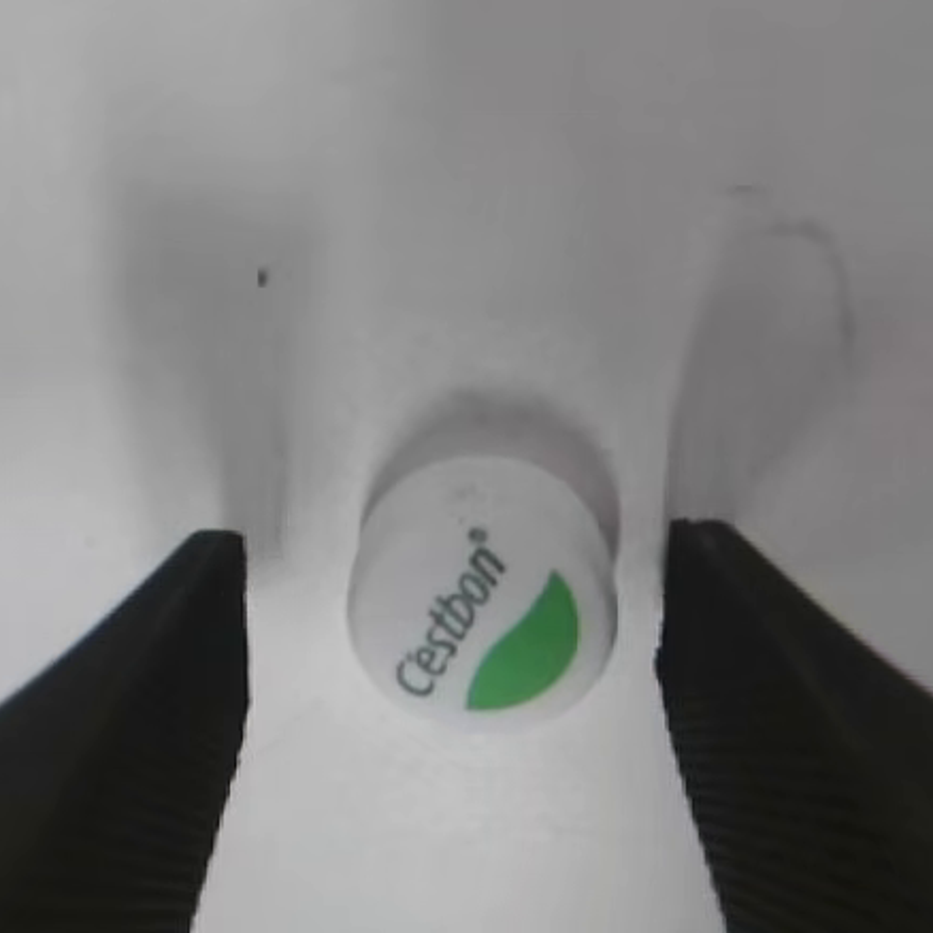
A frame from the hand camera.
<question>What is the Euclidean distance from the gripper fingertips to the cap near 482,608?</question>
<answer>Distance is 0.4 in.</answer>
